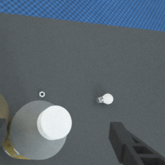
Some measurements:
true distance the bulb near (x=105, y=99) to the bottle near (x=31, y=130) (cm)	23.3
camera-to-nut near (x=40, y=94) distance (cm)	34.8
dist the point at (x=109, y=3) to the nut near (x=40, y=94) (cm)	178.7
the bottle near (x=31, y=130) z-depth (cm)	18.8
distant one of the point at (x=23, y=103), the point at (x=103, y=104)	point at (x=103, y=104)
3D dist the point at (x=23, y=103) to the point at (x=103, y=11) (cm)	167.8
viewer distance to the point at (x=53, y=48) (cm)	40.2
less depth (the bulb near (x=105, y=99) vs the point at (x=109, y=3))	bulb near (x=105, y=99)
